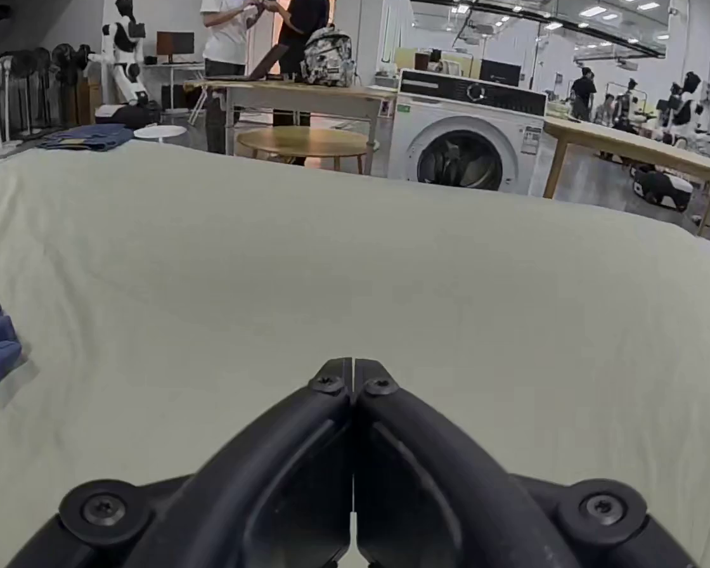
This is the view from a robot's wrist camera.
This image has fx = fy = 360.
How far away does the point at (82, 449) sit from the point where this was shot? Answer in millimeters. 225 mm.
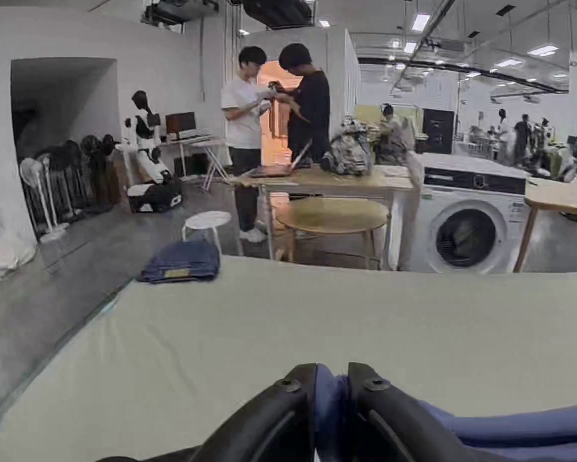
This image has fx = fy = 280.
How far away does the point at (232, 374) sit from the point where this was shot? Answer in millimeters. 556 mm.
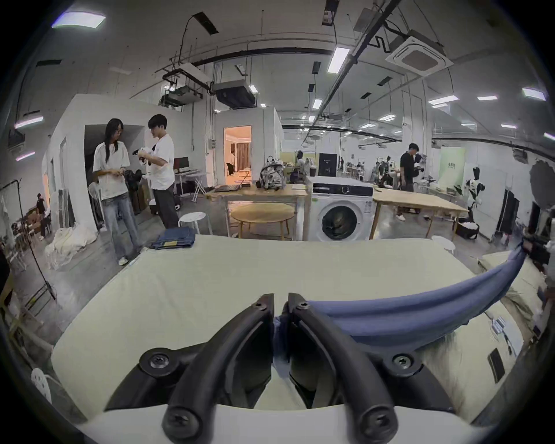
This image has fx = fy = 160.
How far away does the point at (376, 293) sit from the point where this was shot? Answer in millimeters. 550 mm.
